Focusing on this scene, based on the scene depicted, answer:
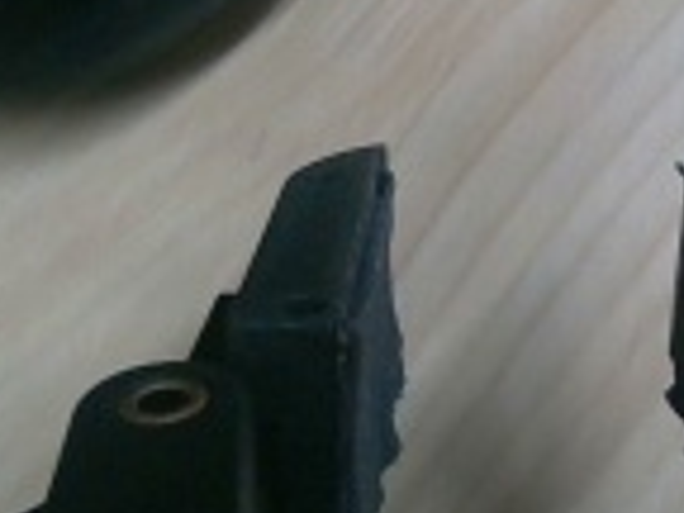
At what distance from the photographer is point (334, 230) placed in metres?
0.084

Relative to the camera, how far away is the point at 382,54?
165 mm

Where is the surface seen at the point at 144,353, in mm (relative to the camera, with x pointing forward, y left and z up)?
(146, 27, -13)

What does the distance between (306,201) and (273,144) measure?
0.071m

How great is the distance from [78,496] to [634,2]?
13.2cm

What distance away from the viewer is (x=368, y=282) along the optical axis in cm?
8.4

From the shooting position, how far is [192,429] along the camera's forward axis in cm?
7.0

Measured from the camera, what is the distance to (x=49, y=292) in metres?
0.152

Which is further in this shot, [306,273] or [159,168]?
[159,168]

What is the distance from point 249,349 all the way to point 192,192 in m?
0.087

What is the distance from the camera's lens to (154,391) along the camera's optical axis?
73mm

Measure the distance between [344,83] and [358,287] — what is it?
87 millimetres

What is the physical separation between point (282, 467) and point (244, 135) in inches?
3.62

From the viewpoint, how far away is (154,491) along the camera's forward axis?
0.212 ft

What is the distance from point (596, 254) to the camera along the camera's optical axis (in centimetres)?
14.5

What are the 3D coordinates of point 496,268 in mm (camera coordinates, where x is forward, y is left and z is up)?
(146, -22, -2)

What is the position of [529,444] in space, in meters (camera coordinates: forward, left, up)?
(0.135, -0.025, -0.024)

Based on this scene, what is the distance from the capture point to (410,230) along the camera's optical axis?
0.150 m

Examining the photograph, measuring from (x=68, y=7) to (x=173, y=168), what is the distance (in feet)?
0.102
